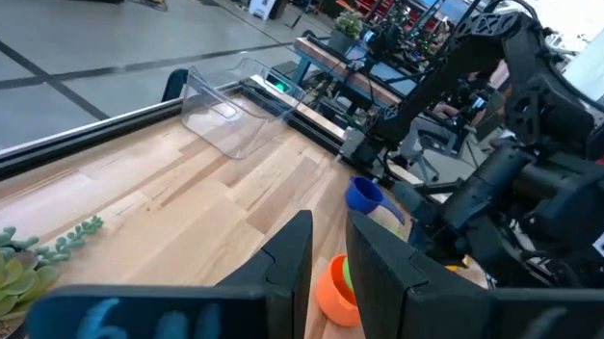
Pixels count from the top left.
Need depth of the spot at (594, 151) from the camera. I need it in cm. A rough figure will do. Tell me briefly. From the lens, the spot at (594, 151) is about 61 cm away.
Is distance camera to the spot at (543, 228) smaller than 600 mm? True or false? True.
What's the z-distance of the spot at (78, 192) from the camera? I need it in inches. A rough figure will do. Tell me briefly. Measured from the camera, the spot at (78, 192) is 15 in away.
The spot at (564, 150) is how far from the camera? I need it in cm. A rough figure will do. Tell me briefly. From where the picture was taken, the spot at (564, 150) is about 32 cm away.
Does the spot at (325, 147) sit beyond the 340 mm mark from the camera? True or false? True.
